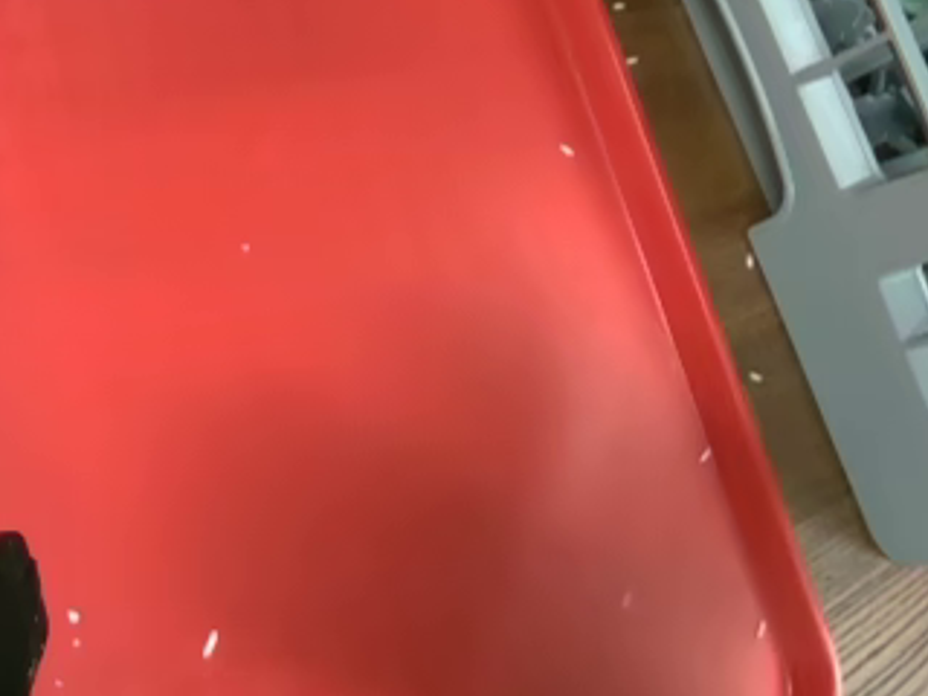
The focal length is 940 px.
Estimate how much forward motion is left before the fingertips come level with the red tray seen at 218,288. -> Approximately 19.3 cm
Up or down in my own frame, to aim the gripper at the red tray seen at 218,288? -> Down
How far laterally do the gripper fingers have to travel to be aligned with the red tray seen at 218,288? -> Left 9.1 cm
